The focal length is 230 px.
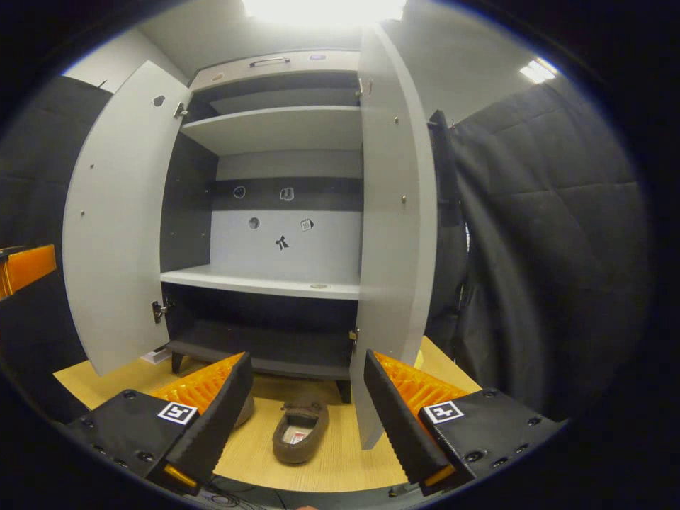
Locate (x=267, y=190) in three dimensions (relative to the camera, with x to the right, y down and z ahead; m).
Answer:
(-0.225, -0.234, 0.666)

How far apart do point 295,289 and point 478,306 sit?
94.3 centimetres

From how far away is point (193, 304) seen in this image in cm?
54.4

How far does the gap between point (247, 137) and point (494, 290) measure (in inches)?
45.76

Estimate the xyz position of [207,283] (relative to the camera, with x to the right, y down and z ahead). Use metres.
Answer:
(-0.272, 0.067, 0.408)

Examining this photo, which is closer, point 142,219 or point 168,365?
point 142,219

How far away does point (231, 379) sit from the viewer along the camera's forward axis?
94mm

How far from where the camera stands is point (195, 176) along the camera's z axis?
20.75 inches

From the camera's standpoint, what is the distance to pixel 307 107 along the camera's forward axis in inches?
16.65

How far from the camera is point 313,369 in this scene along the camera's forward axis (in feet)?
1.415

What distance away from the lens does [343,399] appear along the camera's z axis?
0.447 m

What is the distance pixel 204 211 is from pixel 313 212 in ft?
1.151

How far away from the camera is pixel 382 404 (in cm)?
9.7

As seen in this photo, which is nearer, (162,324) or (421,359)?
(162,324)

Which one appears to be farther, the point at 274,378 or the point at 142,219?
the point at 274,378

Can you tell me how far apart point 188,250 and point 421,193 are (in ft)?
2.032

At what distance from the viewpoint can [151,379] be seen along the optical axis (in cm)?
35.0

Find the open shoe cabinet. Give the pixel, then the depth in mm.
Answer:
(271, 127), 493 mm
